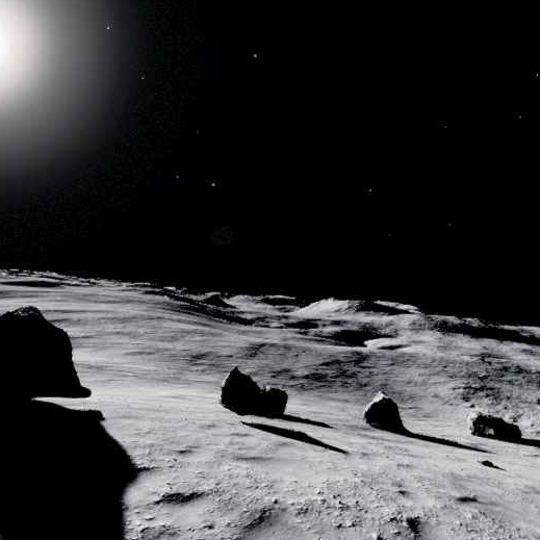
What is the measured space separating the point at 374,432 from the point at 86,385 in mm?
16719

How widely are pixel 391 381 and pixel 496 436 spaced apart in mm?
24760

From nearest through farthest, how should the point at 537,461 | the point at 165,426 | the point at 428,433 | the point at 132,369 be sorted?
the point at 165,426, the point at 537,461, the point at 428,433, the point at 132,369

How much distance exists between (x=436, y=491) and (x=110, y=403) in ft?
34.4

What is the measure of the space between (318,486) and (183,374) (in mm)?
29948

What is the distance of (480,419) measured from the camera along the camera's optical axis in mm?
20942

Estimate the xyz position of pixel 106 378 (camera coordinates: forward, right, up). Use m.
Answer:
(24.05, -11.62, -8.04)

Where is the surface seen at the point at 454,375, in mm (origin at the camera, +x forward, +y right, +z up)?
(51561, 30050, -17704)

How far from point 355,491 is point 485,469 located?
712cm

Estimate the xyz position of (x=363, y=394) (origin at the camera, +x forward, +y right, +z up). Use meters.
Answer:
(36.70, 10.78, -14.73)

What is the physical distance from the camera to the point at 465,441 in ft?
59.8

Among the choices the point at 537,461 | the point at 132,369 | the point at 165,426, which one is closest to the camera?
the point at 165,426

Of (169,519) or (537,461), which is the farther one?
(537,461)

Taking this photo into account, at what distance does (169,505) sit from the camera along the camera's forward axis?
4.13 metres

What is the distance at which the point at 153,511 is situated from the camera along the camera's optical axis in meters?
3.95

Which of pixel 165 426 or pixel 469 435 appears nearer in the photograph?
pixel 165 426

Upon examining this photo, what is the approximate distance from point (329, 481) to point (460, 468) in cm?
563

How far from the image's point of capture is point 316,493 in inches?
198

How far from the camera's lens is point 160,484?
4.66 metres

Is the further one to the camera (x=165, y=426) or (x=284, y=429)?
(x=284, y=429)

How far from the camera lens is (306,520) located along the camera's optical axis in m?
4.12

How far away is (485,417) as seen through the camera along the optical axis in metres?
20.9

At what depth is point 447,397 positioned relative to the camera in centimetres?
3877
